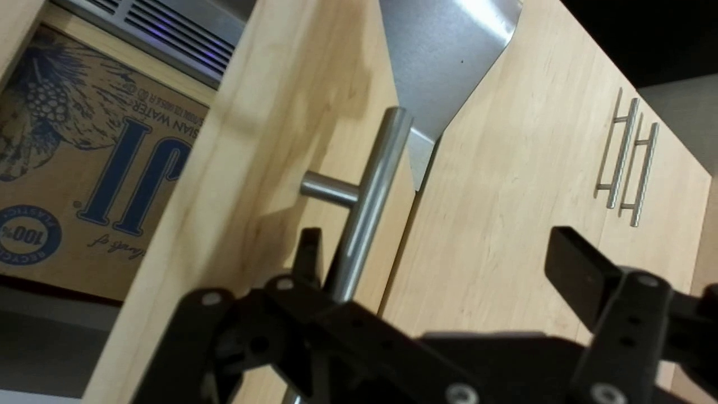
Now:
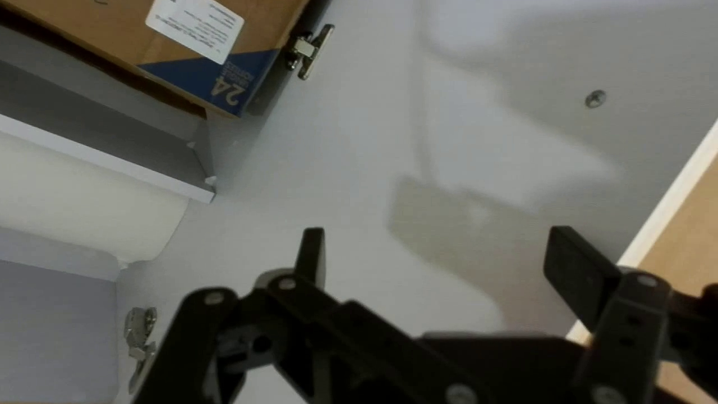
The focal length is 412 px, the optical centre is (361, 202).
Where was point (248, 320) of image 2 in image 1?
on the gripper
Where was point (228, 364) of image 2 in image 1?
on the gripper
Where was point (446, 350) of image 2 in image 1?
on the gripper
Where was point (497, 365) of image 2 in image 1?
on the gripper
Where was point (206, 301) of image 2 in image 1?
on the gripper
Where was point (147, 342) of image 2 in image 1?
out of view
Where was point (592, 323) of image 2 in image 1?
on the gripper
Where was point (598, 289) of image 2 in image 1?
on the gripper
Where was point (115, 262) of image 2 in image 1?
out of view
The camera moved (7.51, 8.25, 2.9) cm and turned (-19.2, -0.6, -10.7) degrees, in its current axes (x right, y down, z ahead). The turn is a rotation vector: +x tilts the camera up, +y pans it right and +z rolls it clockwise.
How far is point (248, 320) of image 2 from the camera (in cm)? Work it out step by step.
In image 1: it moves with the camera, so can't triangulate
Depth ≈ 11.1 cm
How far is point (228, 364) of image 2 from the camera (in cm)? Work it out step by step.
In image 1: it moves with the camera, so can't triangulate
Depth ≈ 11.0 cm
